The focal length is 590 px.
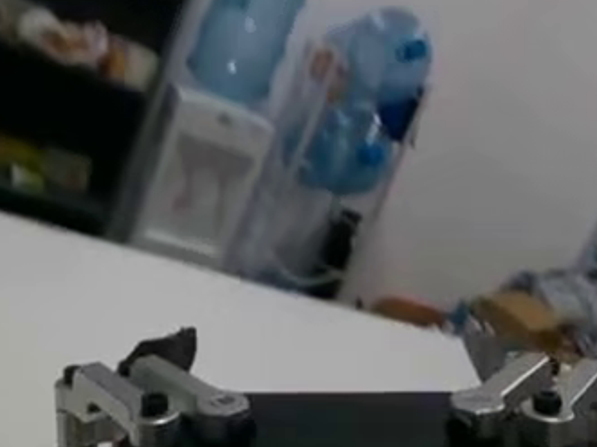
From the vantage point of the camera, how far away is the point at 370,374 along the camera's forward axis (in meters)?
0.581

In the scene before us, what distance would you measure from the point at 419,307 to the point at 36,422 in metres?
2.291

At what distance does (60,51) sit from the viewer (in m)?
1.571

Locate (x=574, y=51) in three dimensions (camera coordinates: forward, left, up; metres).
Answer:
(2.417, -1.149, 0.717)

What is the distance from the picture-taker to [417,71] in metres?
1.749

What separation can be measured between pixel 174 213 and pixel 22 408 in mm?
1423

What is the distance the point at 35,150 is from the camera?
5.655ft

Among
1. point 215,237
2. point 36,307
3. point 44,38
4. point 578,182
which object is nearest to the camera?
point 36,307

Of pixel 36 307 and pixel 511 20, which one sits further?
pixel 511 20

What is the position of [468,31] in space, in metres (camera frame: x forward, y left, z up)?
(2.236, -0.651, 0.737)

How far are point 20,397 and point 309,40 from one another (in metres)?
1.840

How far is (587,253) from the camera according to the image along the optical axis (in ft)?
8.932

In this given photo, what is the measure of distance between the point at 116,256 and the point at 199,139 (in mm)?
1147

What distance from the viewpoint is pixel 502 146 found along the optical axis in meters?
2.484

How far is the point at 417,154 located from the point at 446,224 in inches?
14.50

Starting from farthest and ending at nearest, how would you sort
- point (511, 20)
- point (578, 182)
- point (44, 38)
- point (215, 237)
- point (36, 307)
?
point (578, 182) → point (511, 20) → point (215, 237) → point (44, 38) → point (36, 307)

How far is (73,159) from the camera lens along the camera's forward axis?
5.795 ft

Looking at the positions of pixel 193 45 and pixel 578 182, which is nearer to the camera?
pixel 193 45

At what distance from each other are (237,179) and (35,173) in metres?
0.583

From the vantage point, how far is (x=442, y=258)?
2609 millimetres

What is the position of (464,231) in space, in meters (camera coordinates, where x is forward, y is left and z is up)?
(2.589, -0.725, -0.033)

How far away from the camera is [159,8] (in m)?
1.662

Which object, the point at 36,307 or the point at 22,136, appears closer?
the point at 36,307
